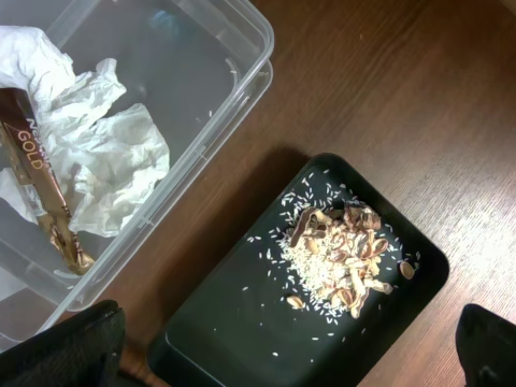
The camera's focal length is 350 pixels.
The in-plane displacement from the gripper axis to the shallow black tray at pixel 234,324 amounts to 6 cm left and 21 cm down.
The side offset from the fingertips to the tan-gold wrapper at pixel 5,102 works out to 23 cm left.
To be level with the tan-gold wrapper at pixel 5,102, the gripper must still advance 21 cm.
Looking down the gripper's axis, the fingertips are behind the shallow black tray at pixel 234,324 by 21 cm.
